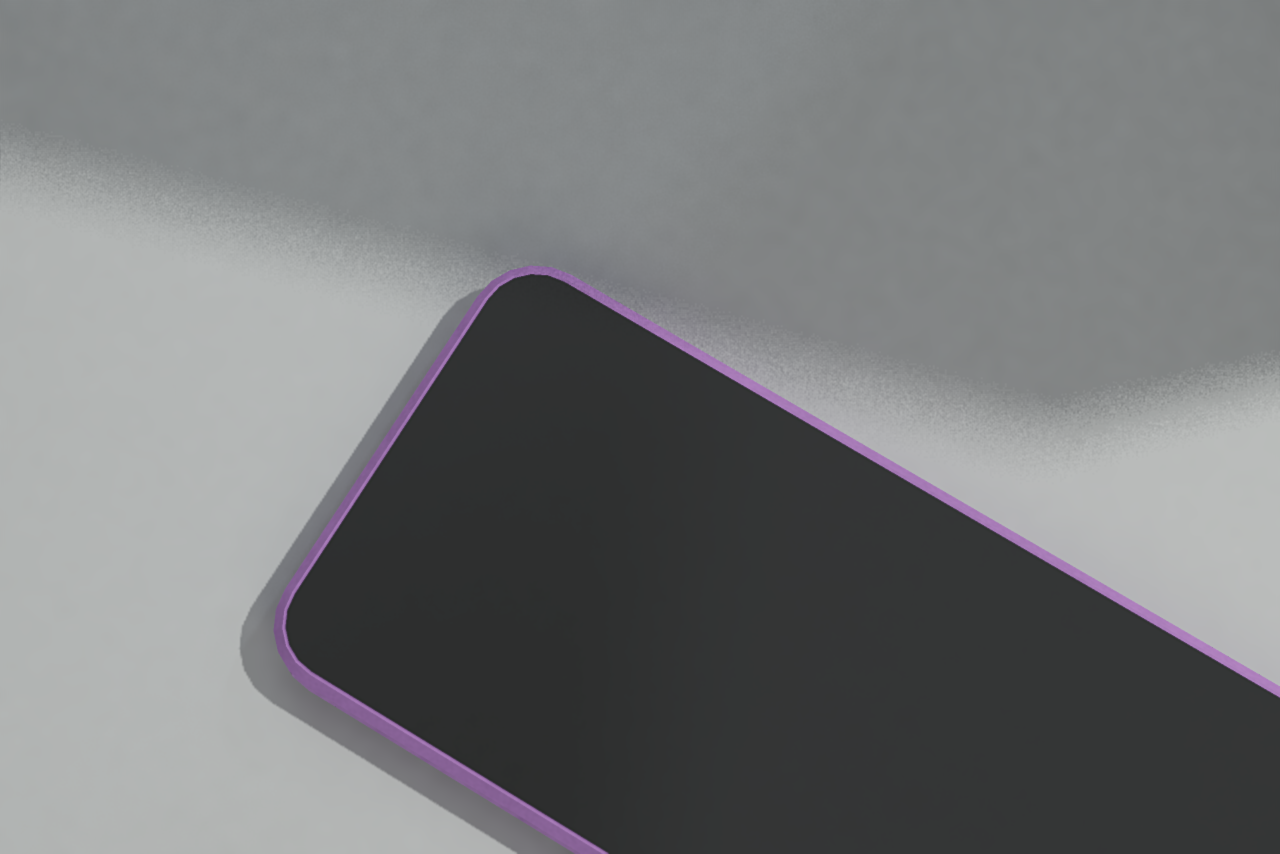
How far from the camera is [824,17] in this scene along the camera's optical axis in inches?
17.10

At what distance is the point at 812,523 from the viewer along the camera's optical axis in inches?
15.85

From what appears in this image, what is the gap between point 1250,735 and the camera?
39.5 cm

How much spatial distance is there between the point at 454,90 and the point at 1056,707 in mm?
139

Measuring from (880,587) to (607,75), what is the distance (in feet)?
0.32

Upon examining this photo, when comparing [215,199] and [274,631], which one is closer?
[274,631]

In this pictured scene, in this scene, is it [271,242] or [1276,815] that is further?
[271,242]

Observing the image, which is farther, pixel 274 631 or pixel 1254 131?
pixel 1254 131

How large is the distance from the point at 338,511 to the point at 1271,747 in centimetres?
14.6

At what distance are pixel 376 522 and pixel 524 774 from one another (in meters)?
0.04

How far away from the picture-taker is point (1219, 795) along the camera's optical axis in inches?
15.45

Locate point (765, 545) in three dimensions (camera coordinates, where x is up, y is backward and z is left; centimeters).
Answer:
(-1.8, -40.2, -1.9)

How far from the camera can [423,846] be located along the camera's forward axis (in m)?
0.40

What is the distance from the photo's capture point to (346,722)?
1.317ft

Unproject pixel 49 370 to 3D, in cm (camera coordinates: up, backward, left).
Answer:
(0.9, -41.6, 9.3)

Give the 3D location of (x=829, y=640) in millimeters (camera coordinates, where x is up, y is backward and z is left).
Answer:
(-32, -398, -29)

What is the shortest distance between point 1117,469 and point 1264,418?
0.083 ft

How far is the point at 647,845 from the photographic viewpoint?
0.39 m

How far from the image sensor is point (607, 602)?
15.70 inches

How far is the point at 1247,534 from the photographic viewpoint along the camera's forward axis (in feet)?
1.35

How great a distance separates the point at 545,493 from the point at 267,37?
0.302ft
